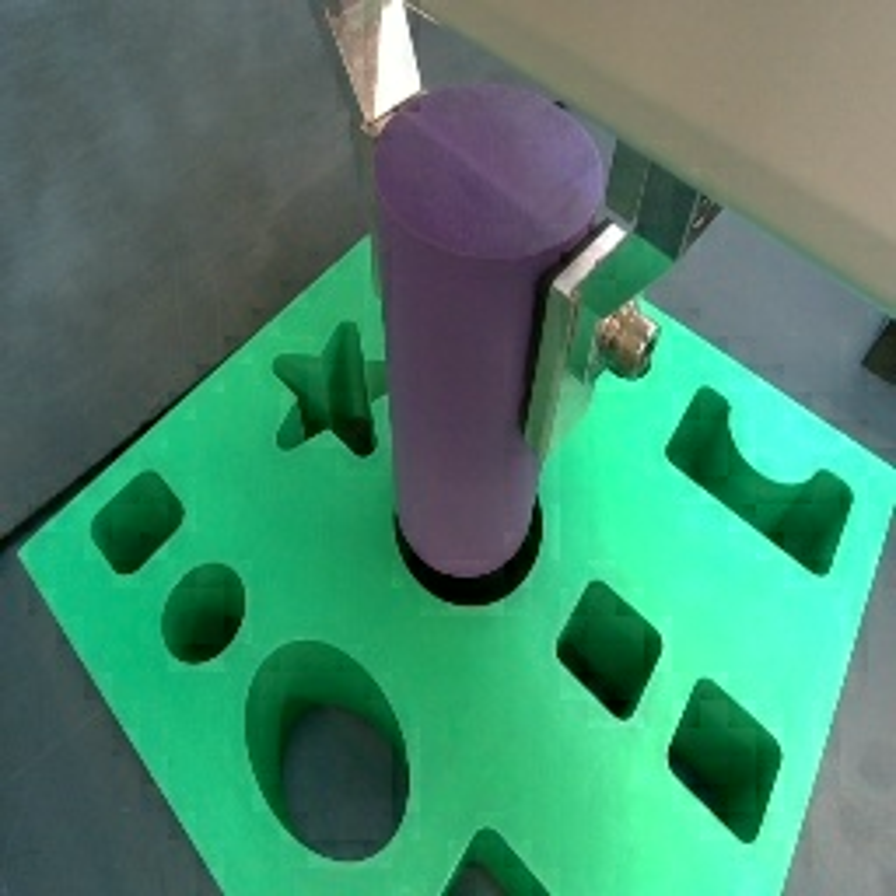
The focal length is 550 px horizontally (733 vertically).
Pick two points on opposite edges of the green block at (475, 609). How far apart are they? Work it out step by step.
Physical span ≈ 25.6 cm
Opposite edges: (66, 515), (836, 693)
Span in the image = √((836 − 66)² + (693 − 515)²) = 790 px
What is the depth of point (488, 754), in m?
0.156
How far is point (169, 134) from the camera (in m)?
0.263
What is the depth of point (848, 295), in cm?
32.2
